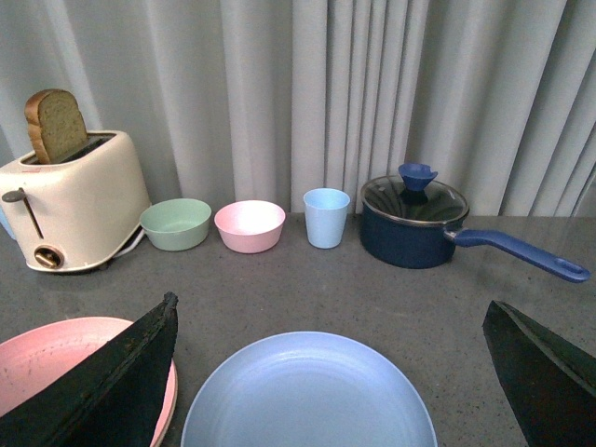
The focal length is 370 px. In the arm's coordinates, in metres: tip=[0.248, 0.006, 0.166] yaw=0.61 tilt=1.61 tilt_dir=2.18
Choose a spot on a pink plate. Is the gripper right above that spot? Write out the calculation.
Pink plate: at (40, 354)
Spot straight below the gripper: below the image
Error right in the image ~ -0.297 m
Error up in the image ~ 0.212 m
Image right, in the arm's axes = (cos(yaw), sin(yaw)) = (cos(0.61), sin(0.61)) = (0.820, 0.573)
Image up, in the arm's axes = (-sin(yaw), cos(yaw)) = (-0.573, 0.820)
Move = error right * image right + error up * image up = -0.297 * (0.820, 0.573) + 0.212 * (-0.573, 0.820) = (-0.365, 0.004) m
Target = tip + move = (0.248, 0.006) + (-0.365, 0.004) = (-0.117, 0.010) m
Distance to move = sqrt((-0.365)**2 + 0.004**2) = 0.365 m
Lined up (within 0.02 m)? 0.365 >= 0.02, so no
